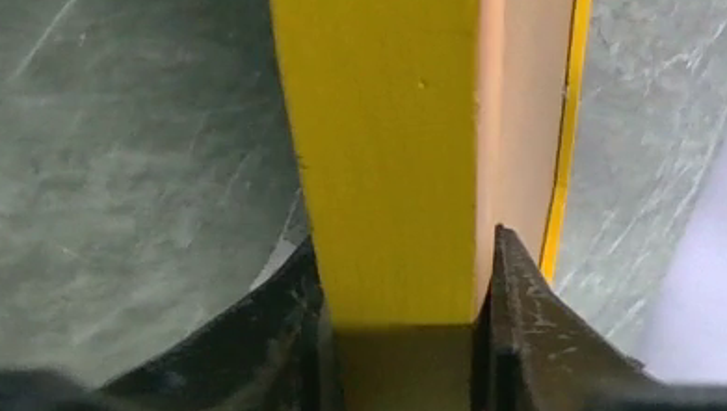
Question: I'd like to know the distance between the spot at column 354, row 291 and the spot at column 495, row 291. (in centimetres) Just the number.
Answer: 1.9

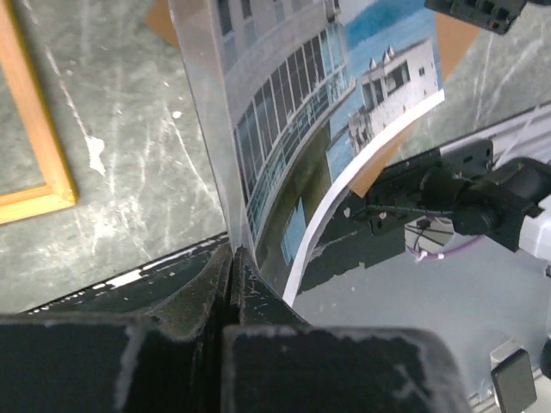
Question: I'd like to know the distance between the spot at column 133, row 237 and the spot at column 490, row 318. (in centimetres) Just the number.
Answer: 60.9

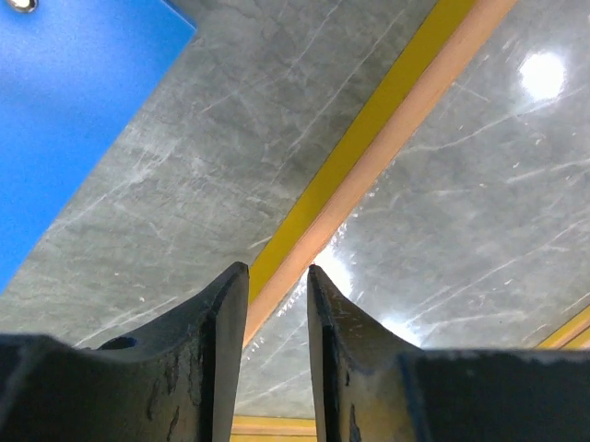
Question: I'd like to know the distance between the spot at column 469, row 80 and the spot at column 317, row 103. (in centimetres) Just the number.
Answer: 7.2

